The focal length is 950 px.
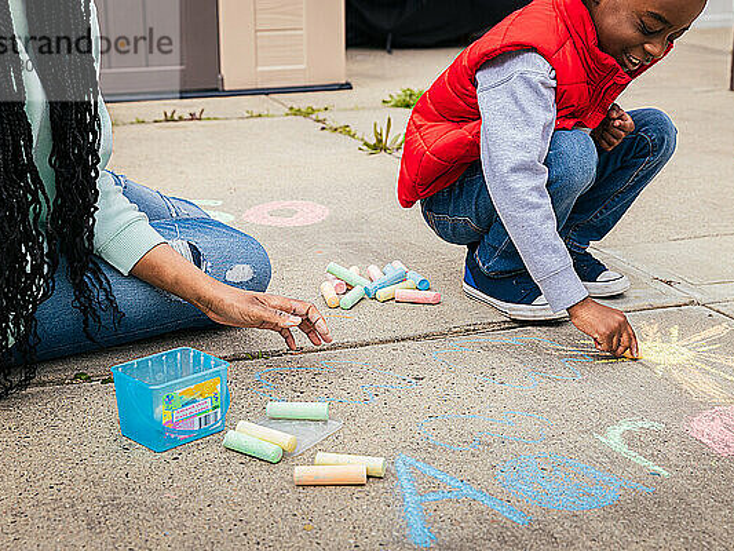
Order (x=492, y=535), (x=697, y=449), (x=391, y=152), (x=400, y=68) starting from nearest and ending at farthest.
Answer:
(x=492, y=535), (x=697, y=449), (x=391, y=152), (x=400, y=68)

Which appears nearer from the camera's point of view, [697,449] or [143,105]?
[697,449]

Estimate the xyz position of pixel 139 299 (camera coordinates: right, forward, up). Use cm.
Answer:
(-50, 208, -5)

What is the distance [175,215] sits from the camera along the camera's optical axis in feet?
8.02

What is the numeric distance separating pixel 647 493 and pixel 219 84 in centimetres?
476

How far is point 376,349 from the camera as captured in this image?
2.17 metres

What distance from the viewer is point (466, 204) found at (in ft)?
7.58

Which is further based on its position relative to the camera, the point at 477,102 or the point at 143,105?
the point at 143,105

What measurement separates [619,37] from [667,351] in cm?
71

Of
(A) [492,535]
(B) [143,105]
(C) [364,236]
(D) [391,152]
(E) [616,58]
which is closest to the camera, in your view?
(A) [492,535]

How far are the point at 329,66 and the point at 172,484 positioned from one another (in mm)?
4784

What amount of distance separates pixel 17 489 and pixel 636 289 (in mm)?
1625

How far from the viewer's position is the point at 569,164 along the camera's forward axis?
2.12 metres

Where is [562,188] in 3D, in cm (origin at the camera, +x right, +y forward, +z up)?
(44, 215, 20)

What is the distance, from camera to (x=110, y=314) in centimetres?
208

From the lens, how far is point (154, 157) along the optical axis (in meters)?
4.16

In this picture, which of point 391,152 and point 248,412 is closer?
point 248,412

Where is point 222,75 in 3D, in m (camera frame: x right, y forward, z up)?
(-0.88, 5.83, 1.23)

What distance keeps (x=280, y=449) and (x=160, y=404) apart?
0.22 meters

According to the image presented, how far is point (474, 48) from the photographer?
2134 millimetres

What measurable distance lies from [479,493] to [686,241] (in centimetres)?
165

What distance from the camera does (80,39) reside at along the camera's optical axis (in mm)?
1803

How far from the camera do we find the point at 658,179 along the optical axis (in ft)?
12.1
